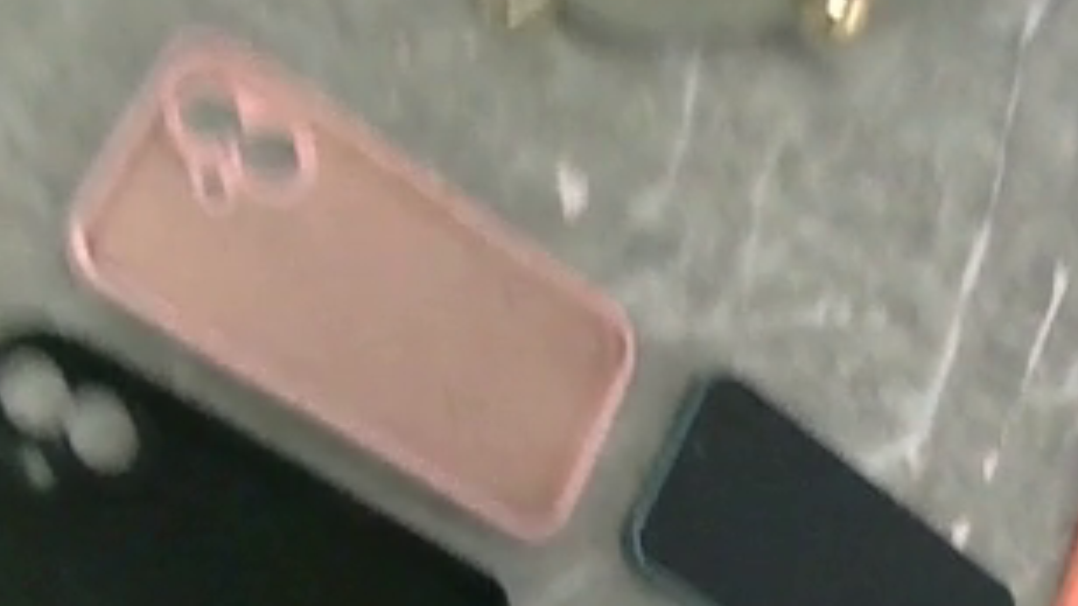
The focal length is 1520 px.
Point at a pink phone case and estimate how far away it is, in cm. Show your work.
Pixel: (267, 239)
Edge pixels: (112, 135), (604, 431)
Apparent size = √((604 - 112)² + (431 - 135)²) = 574 px
Physical size ≈ 15.4 cm
Depth = focal length × physical size / apparent size = 1520 × 15.4 / 574 = 40.8 cm
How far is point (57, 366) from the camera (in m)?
0.370
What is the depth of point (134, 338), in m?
0.383
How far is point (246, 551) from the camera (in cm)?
38.7
